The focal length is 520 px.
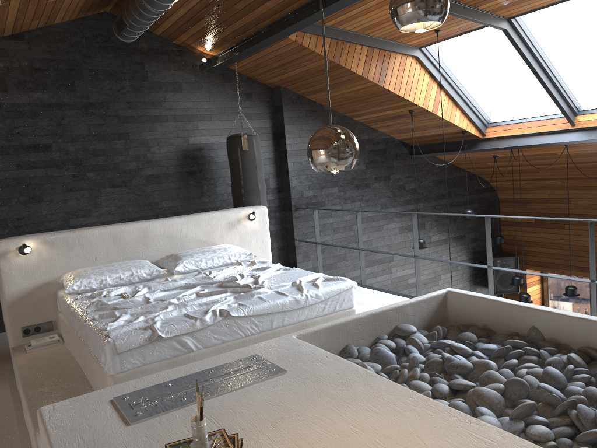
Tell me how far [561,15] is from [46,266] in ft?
18.2

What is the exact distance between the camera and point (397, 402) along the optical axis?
199 centimetres

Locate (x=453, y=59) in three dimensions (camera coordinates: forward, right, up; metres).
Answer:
(6.68, 2.00, 2.11)

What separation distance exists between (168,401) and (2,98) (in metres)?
4.71

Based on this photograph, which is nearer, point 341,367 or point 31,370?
point 341,367

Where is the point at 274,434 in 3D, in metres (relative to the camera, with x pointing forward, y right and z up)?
(1.83, -0.09, -0.75)

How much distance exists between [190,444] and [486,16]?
5193 millimetres

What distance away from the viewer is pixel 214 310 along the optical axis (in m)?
3.28

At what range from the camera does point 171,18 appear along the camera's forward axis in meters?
5.85

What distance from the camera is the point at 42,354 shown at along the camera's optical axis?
4.09 metres

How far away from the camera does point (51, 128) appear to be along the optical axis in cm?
578

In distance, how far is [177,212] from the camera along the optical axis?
665cm

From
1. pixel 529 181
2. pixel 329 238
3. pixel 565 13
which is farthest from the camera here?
pixel 529 181

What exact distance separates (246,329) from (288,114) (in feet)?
14.8

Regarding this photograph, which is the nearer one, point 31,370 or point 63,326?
point 31,370

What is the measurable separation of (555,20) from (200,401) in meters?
5.47

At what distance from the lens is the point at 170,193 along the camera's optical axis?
259 inches

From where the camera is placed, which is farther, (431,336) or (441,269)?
(441,269)

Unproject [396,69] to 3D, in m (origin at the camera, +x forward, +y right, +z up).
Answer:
(6.50, 1.23, 1.93)

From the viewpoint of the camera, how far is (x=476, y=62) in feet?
21.4

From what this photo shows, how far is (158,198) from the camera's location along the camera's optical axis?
21.3 ft

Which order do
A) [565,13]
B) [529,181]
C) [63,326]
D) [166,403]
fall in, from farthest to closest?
[529,181], [565,13], [63,326], [166,403]

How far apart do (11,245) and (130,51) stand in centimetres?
296
